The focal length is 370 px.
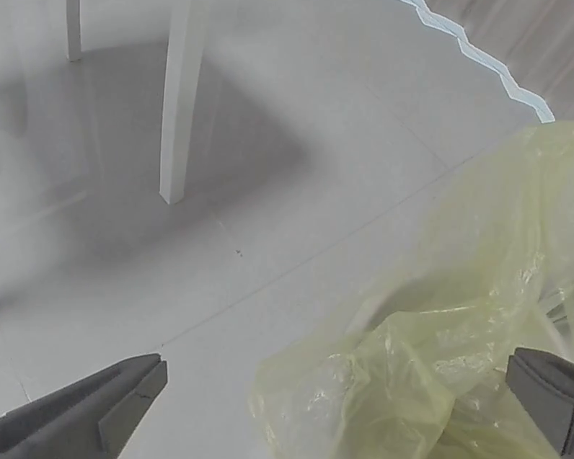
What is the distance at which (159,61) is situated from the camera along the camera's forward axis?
66.9cm

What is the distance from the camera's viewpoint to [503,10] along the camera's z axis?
101.9 cm

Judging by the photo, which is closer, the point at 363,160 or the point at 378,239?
the point at 378,239

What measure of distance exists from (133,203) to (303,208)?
0.254 m

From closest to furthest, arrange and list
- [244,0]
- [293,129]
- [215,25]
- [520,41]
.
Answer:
[293,129] < [215,25] < [244,0] < [520,41]

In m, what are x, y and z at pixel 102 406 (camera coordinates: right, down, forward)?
(-0.041, 0.040, 0.076)

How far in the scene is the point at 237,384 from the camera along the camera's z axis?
0.425m

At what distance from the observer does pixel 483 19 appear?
109.2 cm

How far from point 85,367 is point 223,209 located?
276 mm

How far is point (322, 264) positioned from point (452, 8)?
1.224 m

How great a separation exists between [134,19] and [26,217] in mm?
521

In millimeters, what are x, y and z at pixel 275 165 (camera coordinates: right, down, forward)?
(-20, -105, 613)

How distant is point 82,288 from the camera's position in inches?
16.82

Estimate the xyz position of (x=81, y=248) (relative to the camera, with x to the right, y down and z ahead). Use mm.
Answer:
(-261, 30, 450)

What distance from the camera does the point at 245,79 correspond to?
2.339ft

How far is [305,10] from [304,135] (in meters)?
0.535

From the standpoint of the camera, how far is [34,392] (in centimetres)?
35.4

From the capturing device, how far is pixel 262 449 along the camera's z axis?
39.4cm

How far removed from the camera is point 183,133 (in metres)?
0.416

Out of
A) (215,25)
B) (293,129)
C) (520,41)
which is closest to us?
(293,129)

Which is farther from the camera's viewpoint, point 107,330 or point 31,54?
point 31,54

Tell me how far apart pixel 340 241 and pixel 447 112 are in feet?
1.805

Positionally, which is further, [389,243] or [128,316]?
[389,243]
